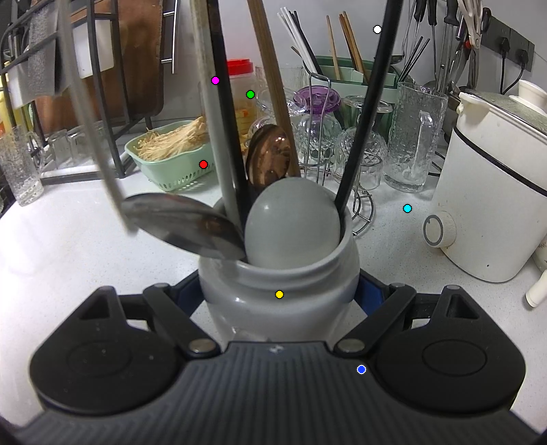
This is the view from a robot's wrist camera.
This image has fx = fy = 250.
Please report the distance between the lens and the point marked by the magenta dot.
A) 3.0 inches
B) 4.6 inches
A
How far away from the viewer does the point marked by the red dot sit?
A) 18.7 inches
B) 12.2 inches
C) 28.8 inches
B
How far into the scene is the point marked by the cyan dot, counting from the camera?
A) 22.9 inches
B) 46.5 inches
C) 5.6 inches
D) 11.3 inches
D
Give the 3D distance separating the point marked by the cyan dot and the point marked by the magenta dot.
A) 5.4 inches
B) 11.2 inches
B
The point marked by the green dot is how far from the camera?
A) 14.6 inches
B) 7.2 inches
A
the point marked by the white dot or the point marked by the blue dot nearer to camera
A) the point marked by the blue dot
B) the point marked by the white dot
A
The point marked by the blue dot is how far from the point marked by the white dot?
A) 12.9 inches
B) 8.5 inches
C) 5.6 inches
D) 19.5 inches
D
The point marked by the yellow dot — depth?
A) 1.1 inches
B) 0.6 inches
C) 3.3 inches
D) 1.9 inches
C
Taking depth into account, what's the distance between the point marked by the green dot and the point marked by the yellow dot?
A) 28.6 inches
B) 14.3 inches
B
